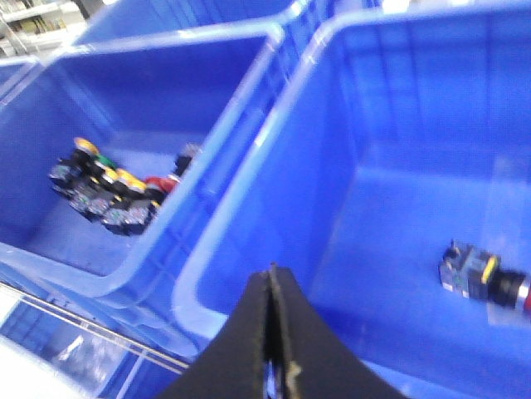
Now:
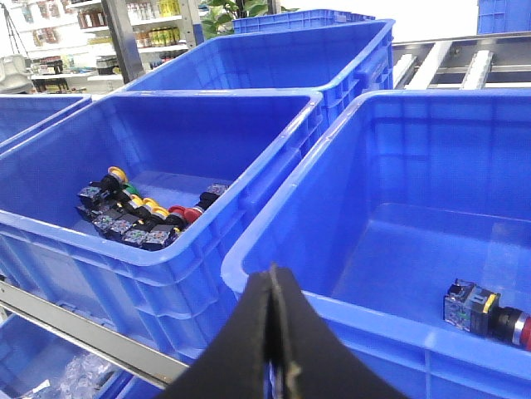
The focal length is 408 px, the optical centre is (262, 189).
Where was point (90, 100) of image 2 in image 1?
[38, 65]
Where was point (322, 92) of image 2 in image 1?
[283, 27]
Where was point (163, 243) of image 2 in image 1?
[142, 222]
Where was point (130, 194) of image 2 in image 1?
[104, 167]
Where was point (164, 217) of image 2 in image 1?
[141, 190]
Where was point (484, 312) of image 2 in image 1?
[483, 282]
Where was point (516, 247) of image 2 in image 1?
[521, 184]
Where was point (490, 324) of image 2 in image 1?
[491, 291]
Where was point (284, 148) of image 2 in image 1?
[244, 112]
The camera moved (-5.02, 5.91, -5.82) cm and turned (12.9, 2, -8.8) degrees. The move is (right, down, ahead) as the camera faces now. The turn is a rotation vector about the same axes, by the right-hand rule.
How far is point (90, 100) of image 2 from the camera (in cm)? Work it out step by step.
In image 1: (38, 65)
Lens distortion: small
With the camera's turn undone = (38, 65) rotated by (-12.9, -2, 8.8) degrees = (45, 126)
Shift in x = 45 - 90 = -45 px
Pixels from centre = 45 - 262 = -217 px
Depth = (focal length * move right - pixels from centre * move ahead) / shift = (408 * (-5.02) - (-217) * (-5.82)) / (-45) = (-2048.16 - 1262.94) / (-45) = -3311.1 / (-45) = 73.6 cm
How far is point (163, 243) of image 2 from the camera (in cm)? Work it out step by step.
In image 1: (142, 222)
Lens distortion: small
With the camera's turn undone = (142, 222) rotated by (-12.9, -2, 8.8) degrees = (110, 297)
Shift in y = 297 - 243 = 54 px
Pixels from centre = 297 - 189 = 108 px
Depth = (focal length * move down - pixels from centre * move ahead) / shift = (408 * 5.91 - 108 * (-5.82)) / 54 = (2411.28 - (-628.56)) / 54 = 3039.84 / 54 = 56.3 cm
